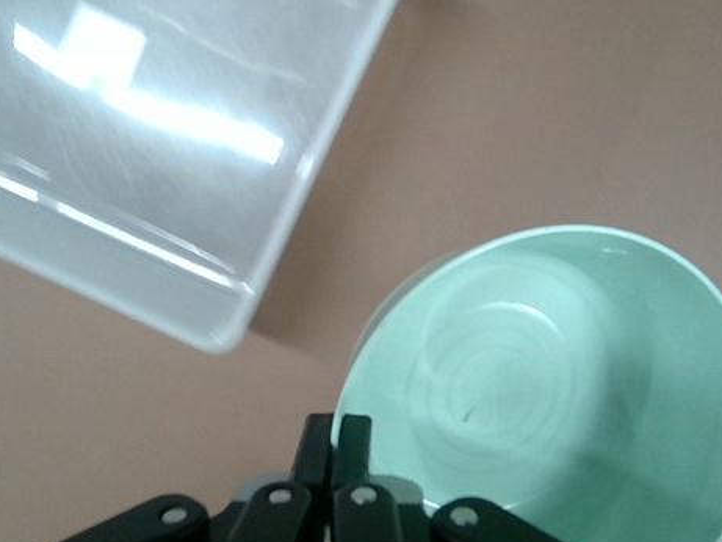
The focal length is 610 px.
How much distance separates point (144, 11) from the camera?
0.374 m

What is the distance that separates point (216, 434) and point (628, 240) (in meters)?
0.317

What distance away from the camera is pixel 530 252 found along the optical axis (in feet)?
0.632

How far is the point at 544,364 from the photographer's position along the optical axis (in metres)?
0.209

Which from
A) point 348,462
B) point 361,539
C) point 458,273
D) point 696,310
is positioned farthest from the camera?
point 458,273

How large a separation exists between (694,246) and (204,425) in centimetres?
34.2

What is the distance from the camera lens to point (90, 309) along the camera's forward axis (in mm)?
396

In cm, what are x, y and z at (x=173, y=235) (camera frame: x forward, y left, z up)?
(38.9, 12.0, 2.3)

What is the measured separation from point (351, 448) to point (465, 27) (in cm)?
31.3

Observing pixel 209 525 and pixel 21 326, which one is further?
pixel 21 326

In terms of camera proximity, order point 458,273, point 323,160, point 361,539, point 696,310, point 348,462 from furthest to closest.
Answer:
1. point 323,160
2. point 458,273
3. point 696,310
4. point 348,462
5. point 361,539

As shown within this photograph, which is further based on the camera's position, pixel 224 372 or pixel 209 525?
pixel 224 372

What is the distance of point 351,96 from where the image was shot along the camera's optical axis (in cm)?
38.0

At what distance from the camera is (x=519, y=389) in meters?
0.211

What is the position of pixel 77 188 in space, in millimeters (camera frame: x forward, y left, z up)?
(386, 180, 52)

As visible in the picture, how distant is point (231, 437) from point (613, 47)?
0.354 m

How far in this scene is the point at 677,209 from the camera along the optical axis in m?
0.389

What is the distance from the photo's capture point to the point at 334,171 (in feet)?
1.266

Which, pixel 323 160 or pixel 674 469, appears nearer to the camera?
pixel 674 469

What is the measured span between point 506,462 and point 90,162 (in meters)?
0.311

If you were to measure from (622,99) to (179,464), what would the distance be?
0.374 metres

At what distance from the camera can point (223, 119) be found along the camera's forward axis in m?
0.381

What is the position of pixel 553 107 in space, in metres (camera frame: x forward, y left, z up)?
(0.382, -0.124, 0.105)
